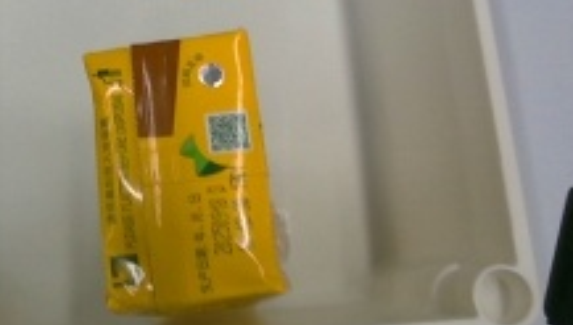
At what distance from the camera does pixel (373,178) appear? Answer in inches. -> 9.6 in
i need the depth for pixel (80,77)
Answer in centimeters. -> 24.2 cm
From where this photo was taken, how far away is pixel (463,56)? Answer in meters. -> 0.185 m
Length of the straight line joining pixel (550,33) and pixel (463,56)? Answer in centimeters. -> 11.5 cm
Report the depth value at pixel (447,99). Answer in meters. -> 0.195 m
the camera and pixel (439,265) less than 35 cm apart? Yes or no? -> Yes
